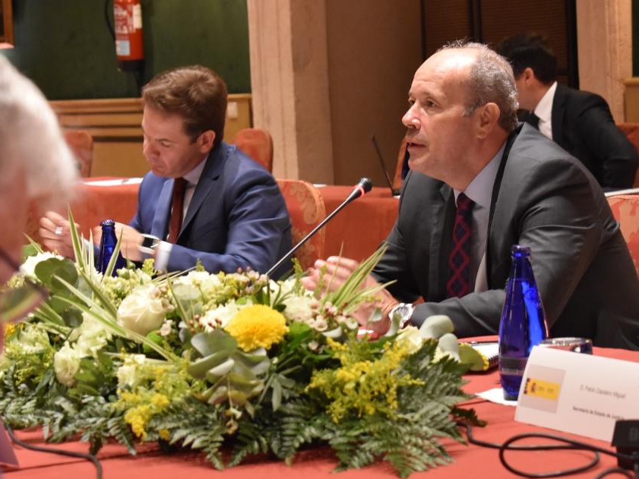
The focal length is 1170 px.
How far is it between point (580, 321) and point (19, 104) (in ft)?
6.71

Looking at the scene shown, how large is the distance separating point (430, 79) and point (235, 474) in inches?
61.2

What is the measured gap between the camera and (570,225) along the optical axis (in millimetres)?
2529

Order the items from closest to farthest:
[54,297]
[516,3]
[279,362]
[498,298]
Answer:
[279,362] < [54,297] < [498,298] < [516,3]

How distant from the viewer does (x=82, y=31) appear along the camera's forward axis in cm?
867

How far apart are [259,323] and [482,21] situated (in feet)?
20.3

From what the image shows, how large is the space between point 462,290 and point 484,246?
0.11 metres

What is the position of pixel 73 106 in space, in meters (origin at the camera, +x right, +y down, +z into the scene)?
(-1.84, -0.99, 8.68)

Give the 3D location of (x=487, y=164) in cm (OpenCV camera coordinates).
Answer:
(40, -18, 278)

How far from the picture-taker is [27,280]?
2.95 feet

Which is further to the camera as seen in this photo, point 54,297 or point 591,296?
point 591,296

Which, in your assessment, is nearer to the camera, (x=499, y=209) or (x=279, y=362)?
(x=279, y=362)

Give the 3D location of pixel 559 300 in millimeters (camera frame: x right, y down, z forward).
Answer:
(506, 130, 2475)

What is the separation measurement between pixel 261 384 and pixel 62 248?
1584mm

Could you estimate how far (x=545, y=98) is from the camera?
5610 mm

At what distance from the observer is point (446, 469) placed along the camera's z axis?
4.78 feet

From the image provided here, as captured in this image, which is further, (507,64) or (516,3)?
(516,3)

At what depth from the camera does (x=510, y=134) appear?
9.22ft

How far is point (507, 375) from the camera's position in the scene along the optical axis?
5.84ft

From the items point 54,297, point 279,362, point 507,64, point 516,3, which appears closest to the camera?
point 279,362

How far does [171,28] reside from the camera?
8.06m

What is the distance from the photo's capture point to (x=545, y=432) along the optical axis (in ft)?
5.26

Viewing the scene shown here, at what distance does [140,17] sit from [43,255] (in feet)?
20.8
